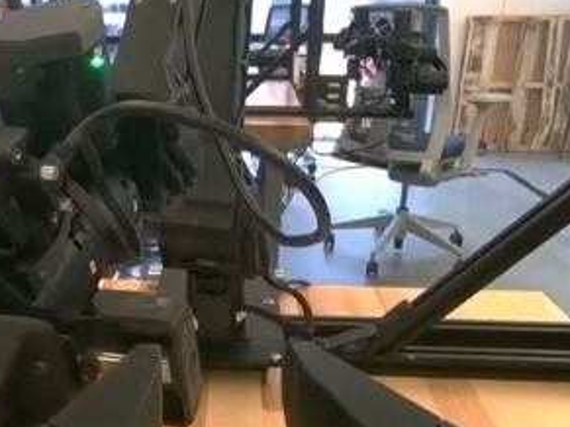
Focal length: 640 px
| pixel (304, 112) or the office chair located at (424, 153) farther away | office chair located at (424, 153) |
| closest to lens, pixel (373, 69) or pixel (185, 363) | pixel (185, 363) |
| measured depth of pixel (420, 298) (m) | 0.56 |
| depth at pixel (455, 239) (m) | 3.18 |
